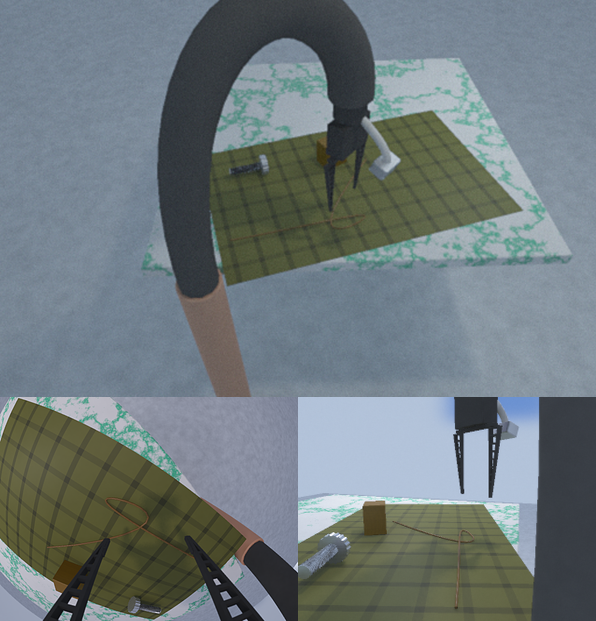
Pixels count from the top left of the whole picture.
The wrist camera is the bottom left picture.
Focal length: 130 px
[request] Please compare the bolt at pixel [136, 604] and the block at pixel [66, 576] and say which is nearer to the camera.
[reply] The block is nearer.
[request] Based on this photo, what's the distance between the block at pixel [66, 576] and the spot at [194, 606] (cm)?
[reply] Around 41.0cm.
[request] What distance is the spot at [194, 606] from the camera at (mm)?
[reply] The camera is 349mm from the spot at [194, 606].
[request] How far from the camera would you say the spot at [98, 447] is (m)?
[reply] Estimated at 0.180m.
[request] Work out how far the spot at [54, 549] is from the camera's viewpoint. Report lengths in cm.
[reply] The spot at [54, 549] sits about 23.7cm away.
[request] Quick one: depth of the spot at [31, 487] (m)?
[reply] Maybe 0.188m.
